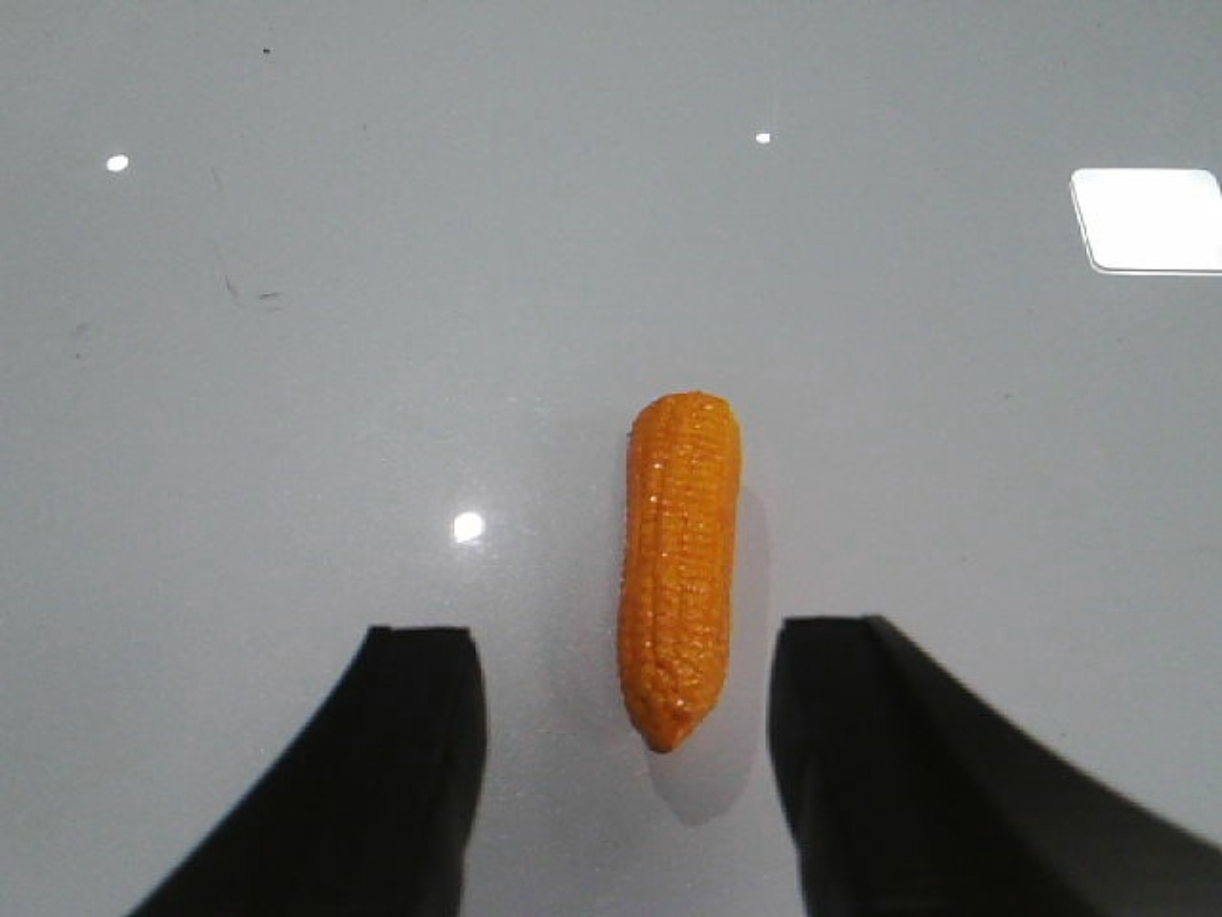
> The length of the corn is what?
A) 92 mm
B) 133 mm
B
